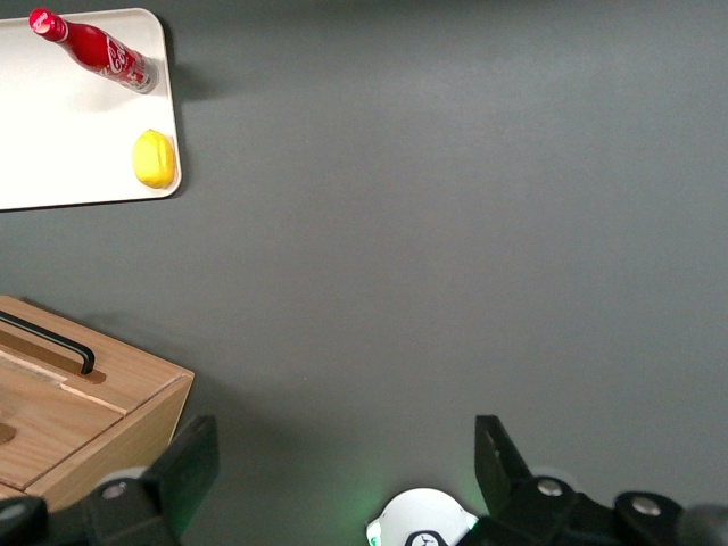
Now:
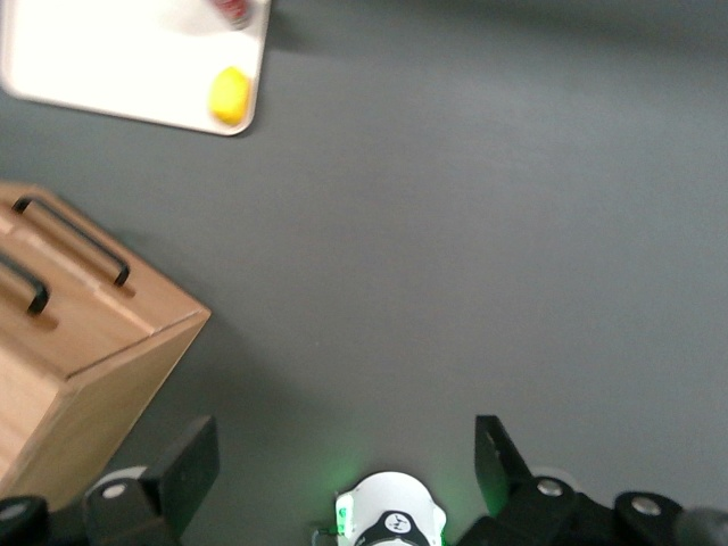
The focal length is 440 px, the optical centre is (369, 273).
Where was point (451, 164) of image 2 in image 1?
[388, 166]
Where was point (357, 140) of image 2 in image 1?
[289, 168]
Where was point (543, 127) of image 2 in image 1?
[472, 104]
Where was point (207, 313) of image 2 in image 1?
[190, 375]
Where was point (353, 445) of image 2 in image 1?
[368, 471]
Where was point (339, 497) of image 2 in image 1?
[369, 527]
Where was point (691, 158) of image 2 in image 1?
[635, 93]
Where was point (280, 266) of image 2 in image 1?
[248, 311]
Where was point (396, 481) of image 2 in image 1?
[420, 498]
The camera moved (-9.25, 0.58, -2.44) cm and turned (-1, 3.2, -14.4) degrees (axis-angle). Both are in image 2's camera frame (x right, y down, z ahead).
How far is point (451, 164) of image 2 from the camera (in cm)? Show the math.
Match in image 1: (388, 166)
Lens distortion: small
With the camera's turn undone = (388, 166) rotated by (1, -3.2, 14.4) degrees = (391, 163)
Parallax in x = 391 - 451 = -60 px
Pixels from centre = 391 - 369 = 22 px
Depth = (focal length × move right - pixels from centre × move ahead) / parallax = (440 × (-9.25) - 22 × (-2.44)) / (-60) = (-4070 - (-53.68)) / (-60) = -4016.32 / (-60) = 66.9 cm
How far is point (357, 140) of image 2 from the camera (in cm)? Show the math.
Match in image 1: (289, 168)
Lens distortion: small
With the camera's turn undone = (289, 168) rotated by (1, -3.2, 14.4) degrees = (293, 139)
Parallax in x = 293 - 357 = -64 px
Pixels from centre = 293 - 369 = -76 px
Depth = (focal length × move right - pixels from centre × move ahead) / parallax = (440 × (-9.25) - (-76) × (-2.44)) / (-64) = (-4070 - 185.44) / (-64) = -4255.44 / (-64) = 66.5 cm
